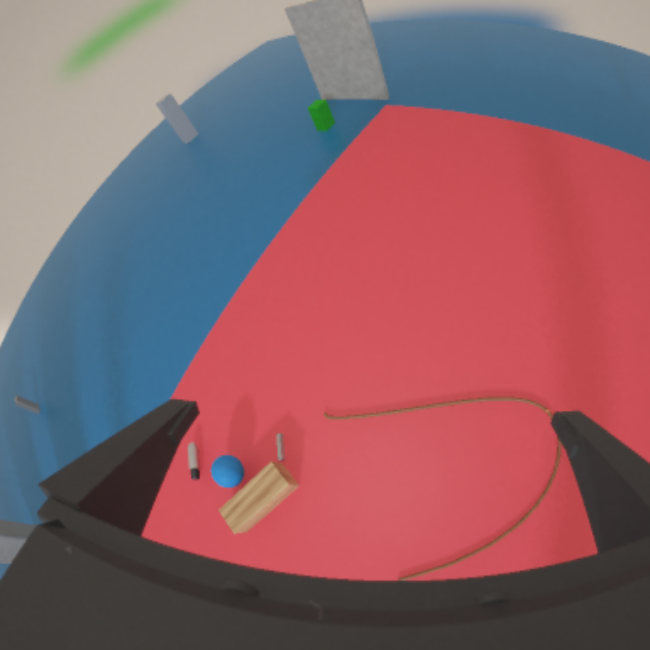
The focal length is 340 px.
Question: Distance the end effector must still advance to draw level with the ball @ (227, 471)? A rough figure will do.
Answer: ~160 millimetres.

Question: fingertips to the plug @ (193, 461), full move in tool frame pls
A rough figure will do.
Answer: Left 227 millimetres, down 251 millimetres, forward 188 millimetres.

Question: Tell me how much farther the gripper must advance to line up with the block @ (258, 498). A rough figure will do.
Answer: ~141 millimetres.

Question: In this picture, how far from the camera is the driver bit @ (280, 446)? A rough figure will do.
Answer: ~363 millimetres.

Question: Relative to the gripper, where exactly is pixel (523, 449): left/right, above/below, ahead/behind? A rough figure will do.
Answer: Right 152 millimetres, down 178 millimetres, forward 162 millimetres.

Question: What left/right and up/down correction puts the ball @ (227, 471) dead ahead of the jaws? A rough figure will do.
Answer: Left 160 millimetres, down 225 millimetres.

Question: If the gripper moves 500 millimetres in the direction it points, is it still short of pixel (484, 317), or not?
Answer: No.

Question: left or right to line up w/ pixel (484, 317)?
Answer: Right.

